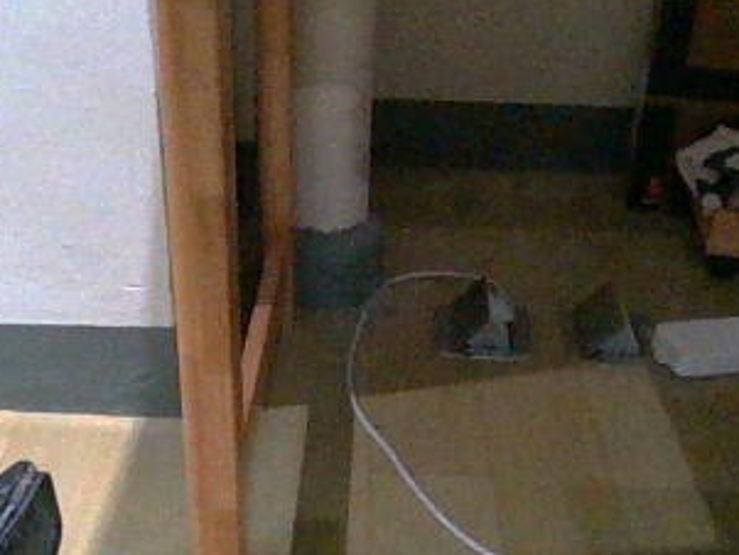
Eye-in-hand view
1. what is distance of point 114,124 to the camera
89.2 centimetres
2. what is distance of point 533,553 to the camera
83.4 centimetres
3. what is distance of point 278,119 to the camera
102.4 centimetres
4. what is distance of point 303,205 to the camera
114.2 centimetres
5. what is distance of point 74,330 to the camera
98.7 centimetres
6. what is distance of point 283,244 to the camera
107.1 centimetres
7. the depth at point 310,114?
109.5 centimetres
